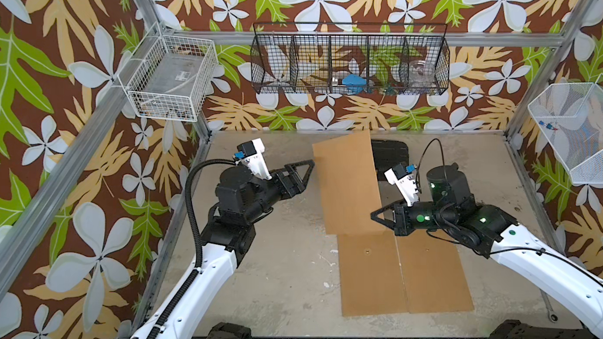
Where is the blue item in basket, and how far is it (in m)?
(356, 83), 0.955 m
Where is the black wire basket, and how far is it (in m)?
(294, 58), 0.986 m
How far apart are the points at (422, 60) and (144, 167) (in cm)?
86.5
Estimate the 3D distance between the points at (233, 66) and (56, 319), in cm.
77.9
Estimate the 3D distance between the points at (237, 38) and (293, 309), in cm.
77.5
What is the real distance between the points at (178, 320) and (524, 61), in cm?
115.1
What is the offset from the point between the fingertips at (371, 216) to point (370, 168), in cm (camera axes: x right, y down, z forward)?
-0.3, -11.1, -0.8
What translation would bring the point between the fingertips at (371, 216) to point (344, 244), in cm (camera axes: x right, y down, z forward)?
-6.2, 11.8, 21.4
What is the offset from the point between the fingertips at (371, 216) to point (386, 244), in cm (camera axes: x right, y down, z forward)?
6.4, 11.7, 21.7
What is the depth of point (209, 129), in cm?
125.6
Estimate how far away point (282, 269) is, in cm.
89.8
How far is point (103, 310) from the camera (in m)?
0.73
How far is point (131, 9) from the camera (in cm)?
83.9
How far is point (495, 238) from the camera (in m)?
0.53
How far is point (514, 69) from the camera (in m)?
1.06
